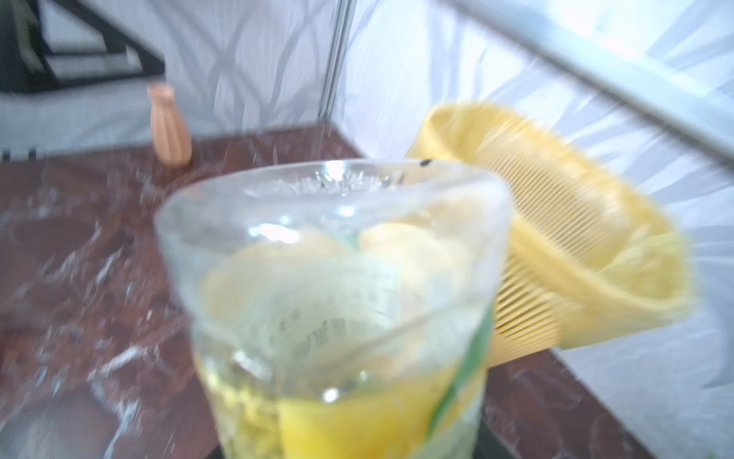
How far is the surface at [387, 112] away from the surface at [152, 310]?
A) 0.626 m
B) 2.390 m
C) 1.223 m
A
If I'm looking through this camera, how far away is the surface at [589, 23]?
A) 0.525 m
B) 0.743 m
C) 0.371 m
C
i need the depth for the surface at [152, 310]
A) 0.081 m
B) 0.348 m
C) 0.721 m
D) 0.168 m
B
Quick one: the surface at [555, 422] or the surface at [183, 48], which is farther out from the camera?
A) the surface at [183, 48]
B) the surface at [555, 422]
A
Can you measure the surface at [555, 422] to the surface at [369, 16]?
A) 1.701 m
B) 0.868 m
B
Estimate the distance from the camera to the surface at [369, 16].
A) 0.631 m
B) 2.827 m
C) 1.715 m
D) 1.040 m
A
Am I right that the surface at [387, 112] is closer to the camera than the surface at [125, 250], or not?
A) Yes
B) No
B
